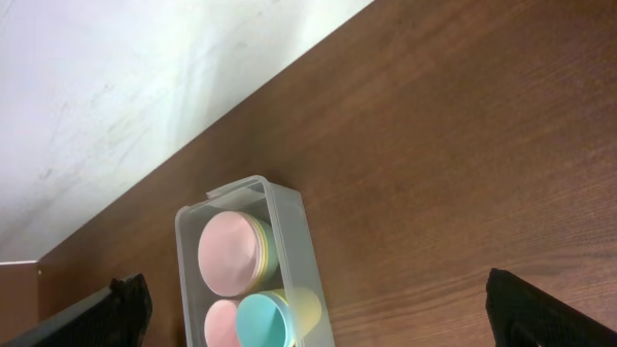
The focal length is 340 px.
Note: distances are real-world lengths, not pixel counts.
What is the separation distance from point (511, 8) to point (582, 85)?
4.86 inches

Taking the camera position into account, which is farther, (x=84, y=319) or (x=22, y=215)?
(x=22, y=215)

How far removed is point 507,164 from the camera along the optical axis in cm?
37.1

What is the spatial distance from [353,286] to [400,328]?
0.076 metres

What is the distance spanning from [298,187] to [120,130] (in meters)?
0.334

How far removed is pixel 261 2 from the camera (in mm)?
438

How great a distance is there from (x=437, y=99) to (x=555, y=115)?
12.7 cm

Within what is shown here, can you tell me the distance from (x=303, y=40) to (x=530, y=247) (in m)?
0.415

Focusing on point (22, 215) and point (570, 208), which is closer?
point (570, 208)

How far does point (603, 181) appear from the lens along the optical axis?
0.324 metres

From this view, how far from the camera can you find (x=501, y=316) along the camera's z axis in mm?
88

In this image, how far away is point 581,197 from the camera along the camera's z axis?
0.331 meters

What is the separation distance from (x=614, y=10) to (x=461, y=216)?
26.2cm

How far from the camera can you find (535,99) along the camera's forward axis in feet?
1.197

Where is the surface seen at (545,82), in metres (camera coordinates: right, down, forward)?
(0.261, -0.100, 0.362)

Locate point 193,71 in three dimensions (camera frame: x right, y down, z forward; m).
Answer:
(-0.178, -0.157, 0.511)

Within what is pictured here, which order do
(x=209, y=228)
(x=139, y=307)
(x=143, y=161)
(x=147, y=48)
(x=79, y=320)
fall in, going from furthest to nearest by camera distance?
(x=143, y=161) > (x=209, y=228) > (x=147, y=48) > (x=139, y=307) > (x=79, y=320)

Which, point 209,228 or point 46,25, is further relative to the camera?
point 209,228

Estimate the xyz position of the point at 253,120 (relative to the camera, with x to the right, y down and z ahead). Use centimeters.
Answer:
(-9.6, -9.3, 59.0)

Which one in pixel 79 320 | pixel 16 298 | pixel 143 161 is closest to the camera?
pixel 79 320

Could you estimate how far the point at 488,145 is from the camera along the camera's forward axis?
38.3 cm

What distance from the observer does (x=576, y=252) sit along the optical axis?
0.328 m

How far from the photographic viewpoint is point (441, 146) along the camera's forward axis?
1.353 ft
